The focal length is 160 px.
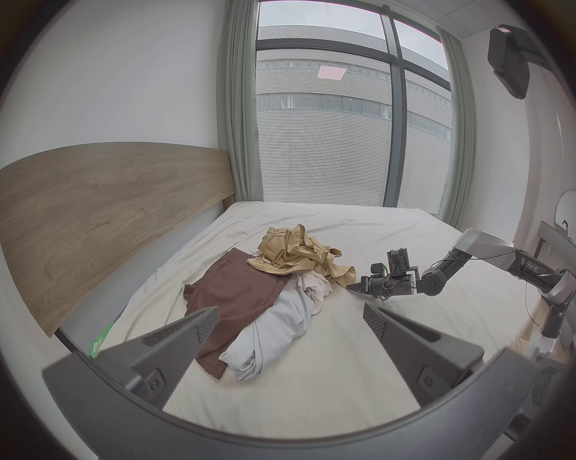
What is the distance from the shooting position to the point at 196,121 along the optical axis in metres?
0.83

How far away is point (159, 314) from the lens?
12.10 inches

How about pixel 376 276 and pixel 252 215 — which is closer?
pixel 376 276

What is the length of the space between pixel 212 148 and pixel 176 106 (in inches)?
15.42

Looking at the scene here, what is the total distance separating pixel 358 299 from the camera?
1.353 ft

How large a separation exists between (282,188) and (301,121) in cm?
67.0

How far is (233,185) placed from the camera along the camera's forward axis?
4.466ft

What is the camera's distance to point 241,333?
265 mm

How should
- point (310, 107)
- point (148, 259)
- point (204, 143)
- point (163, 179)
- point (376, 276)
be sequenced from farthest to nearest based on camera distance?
point (310, 107), point (204, 143), point (163, 179), point (148, 259), point (376, 276)

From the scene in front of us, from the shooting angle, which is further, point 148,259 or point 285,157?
point 285,157

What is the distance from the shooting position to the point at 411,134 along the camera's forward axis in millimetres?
1148

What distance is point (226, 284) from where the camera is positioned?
1.263 feet

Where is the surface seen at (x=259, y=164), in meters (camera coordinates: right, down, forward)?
(-0.260, -0.582, 1.306)

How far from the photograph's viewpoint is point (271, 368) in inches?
9.66

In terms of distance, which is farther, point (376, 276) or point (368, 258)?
point (368, 258)

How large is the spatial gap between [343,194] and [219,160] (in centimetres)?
118.8

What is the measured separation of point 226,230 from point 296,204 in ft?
2.37

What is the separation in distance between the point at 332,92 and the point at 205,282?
1.75 metres

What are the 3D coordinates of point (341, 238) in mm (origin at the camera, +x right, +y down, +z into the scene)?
(265, 44, 760)

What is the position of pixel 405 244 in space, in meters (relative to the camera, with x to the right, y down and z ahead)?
(0.612, 0.076, 0.695)

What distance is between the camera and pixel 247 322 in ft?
0.94

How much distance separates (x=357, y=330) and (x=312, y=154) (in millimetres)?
1432

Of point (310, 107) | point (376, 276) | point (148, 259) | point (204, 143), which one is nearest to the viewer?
point (376, 276)
